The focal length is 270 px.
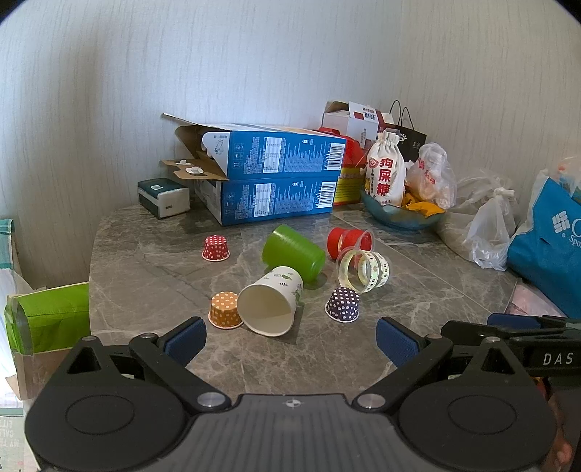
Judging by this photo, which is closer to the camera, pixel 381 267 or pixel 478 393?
pixel 478 393

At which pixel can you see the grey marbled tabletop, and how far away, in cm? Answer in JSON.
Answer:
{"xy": [153, 261], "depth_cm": 43.5}

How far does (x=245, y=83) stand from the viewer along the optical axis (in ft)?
2.212

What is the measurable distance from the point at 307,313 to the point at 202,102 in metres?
0.630

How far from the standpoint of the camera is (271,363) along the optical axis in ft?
0.960

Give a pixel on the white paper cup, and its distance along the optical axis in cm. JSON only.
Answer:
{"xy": [271, 300], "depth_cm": 30.8}

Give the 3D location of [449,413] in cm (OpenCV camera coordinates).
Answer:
(3.7, 3.7, 4.8)

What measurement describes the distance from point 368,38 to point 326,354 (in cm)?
112.0

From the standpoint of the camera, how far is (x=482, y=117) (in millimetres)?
722

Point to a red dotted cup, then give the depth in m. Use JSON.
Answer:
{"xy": [215, 248], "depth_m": 0.454}

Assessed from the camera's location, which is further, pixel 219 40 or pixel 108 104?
pixel 219 40

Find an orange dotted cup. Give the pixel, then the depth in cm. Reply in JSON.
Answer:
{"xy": [224, 309], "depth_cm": 32.2}

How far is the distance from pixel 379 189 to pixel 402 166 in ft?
0.308

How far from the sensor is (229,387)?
25.7 centimetres

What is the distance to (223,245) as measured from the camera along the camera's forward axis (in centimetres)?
46.3

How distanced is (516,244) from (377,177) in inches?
16.80

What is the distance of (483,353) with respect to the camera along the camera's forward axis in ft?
0.239

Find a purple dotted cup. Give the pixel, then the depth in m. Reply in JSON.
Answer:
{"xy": [343, 304], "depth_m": 0.358}

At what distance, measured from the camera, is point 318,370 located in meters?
0.290

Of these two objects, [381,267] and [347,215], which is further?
[347,215]

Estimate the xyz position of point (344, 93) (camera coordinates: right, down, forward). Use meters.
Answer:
(0.199, -0.608, 0.874)

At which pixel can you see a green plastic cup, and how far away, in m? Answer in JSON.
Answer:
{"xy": [293, 252], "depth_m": 0.413}

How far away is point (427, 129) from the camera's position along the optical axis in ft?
3.080
